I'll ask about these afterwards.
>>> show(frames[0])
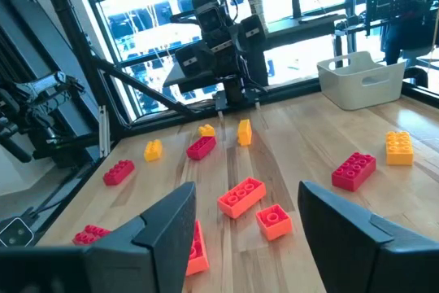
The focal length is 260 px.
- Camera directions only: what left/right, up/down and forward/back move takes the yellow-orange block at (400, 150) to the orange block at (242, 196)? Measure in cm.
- left: 22.4 cm, down: 6.2 cm, back: 1.1 cm
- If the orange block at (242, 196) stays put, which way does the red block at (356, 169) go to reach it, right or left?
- left
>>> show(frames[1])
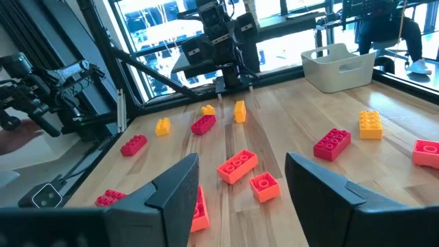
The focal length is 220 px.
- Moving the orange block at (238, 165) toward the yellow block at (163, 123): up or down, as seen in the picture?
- up
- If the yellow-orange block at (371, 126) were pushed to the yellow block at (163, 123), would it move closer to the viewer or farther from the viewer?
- farther
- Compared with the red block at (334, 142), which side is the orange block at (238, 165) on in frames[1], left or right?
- left
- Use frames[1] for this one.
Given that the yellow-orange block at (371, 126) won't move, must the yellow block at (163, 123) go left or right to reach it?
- right
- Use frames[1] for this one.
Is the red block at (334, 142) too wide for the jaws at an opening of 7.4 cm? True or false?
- false
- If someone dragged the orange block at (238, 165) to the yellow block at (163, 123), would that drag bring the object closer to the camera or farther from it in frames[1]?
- farther
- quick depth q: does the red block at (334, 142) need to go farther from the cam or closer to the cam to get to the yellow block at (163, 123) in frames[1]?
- farther
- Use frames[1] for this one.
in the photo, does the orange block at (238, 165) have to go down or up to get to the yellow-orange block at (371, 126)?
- up
